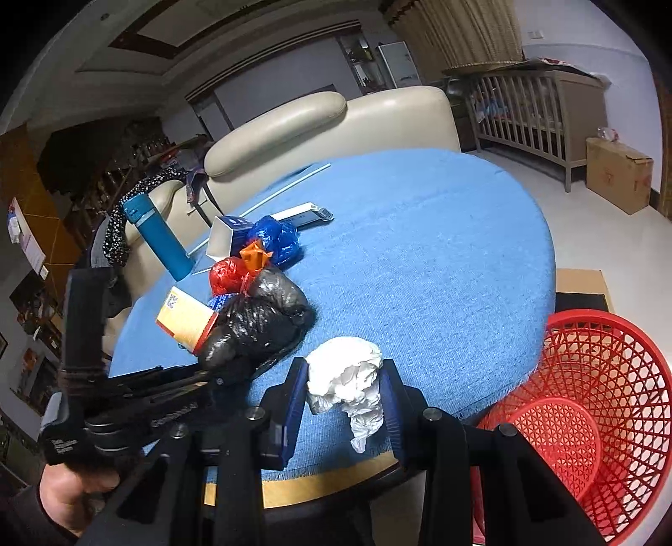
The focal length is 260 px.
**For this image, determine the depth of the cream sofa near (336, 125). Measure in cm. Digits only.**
68.8

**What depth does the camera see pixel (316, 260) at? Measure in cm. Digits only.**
31.8

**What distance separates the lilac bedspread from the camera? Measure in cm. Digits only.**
No lilac bedspread in this image.

